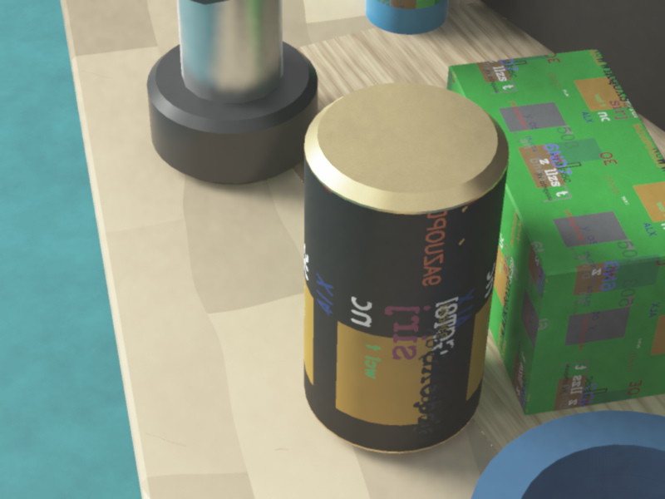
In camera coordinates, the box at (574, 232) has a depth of 517 mm.
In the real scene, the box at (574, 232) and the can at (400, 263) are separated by 80 mm, point to point.
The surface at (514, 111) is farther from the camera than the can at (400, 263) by 100 mm.
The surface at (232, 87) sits 627 mm from the camera.
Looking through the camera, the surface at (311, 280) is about 501 mm away.
